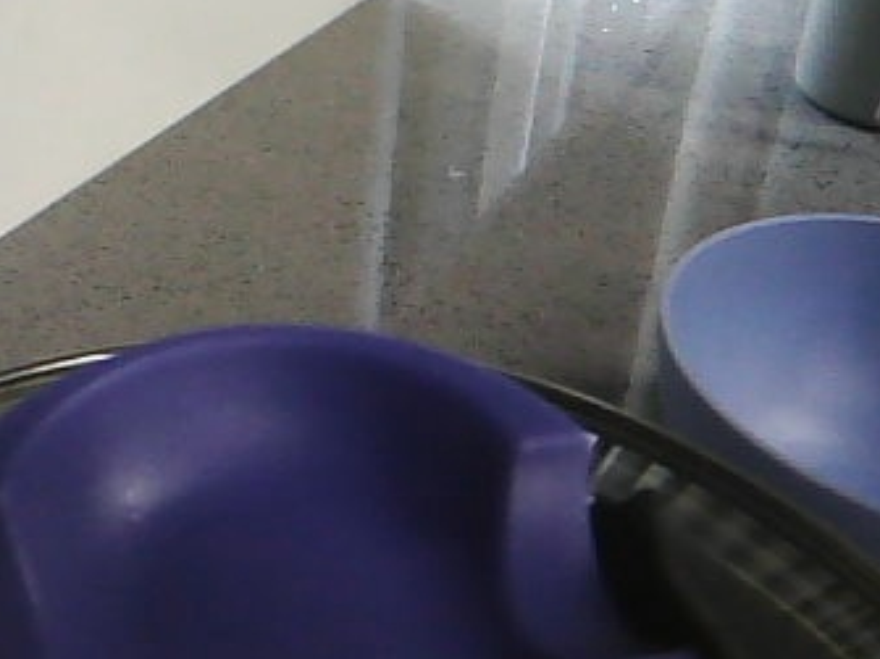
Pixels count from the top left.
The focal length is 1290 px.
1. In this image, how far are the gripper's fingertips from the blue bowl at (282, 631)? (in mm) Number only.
8
